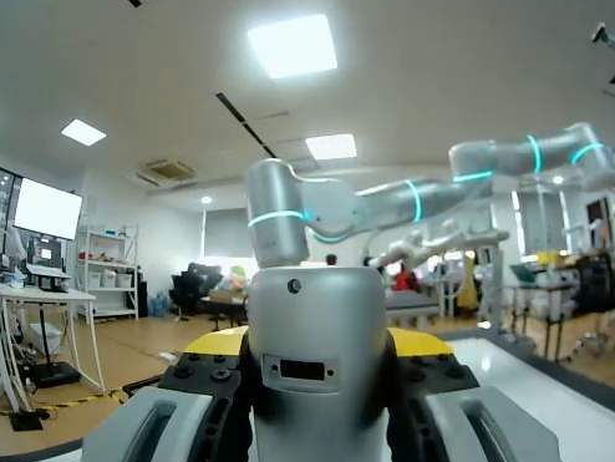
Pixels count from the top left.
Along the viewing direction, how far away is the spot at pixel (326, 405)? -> The spot at pixel (326, 405) sits about 7.3 cm away.
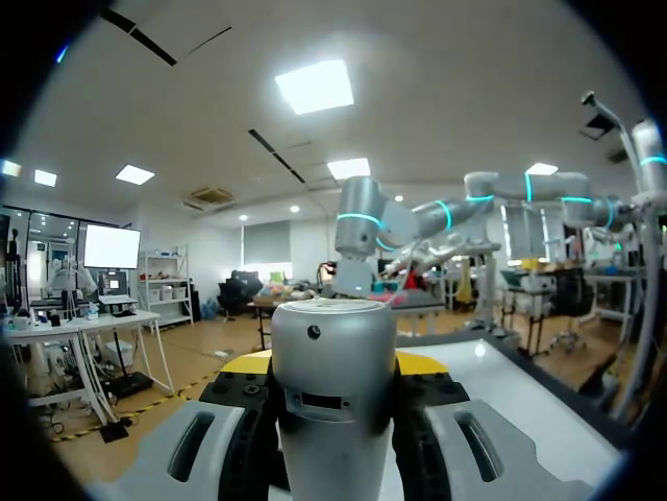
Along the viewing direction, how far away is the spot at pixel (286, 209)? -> The spot at pixel (286, 209) sits about 475.5 cm away.
